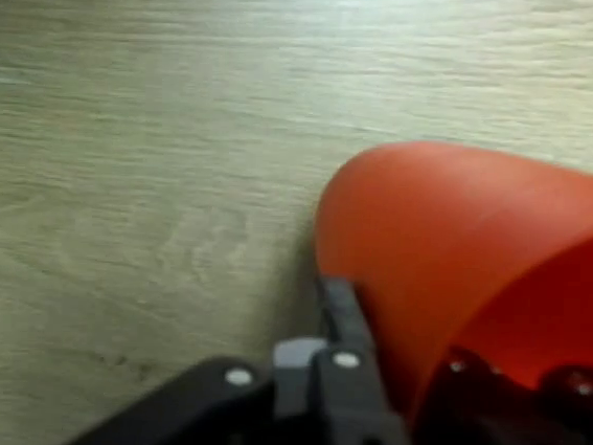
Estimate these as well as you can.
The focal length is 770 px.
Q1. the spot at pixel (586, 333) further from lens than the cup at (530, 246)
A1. Yes.

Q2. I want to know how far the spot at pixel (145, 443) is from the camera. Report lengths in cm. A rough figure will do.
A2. 10 cm.

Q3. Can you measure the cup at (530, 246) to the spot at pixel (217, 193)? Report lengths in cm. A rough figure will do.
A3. 18 cm.

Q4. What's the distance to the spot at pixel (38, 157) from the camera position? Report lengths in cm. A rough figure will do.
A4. 29 cm.

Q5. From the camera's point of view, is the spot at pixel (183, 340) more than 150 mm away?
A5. Yes.

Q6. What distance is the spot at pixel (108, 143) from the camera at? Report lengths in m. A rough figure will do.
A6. 0.29 m.

